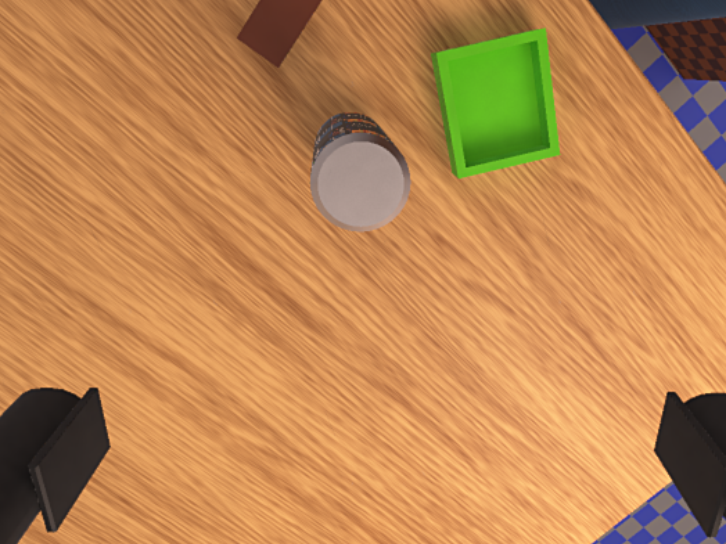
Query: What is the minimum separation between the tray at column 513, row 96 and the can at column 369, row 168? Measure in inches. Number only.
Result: 1.8
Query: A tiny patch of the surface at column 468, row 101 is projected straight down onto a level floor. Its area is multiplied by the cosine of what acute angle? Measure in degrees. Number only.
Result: 0
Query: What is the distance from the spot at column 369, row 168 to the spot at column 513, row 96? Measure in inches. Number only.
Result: 6.8
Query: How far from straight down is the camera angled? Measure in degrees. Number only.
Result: 21
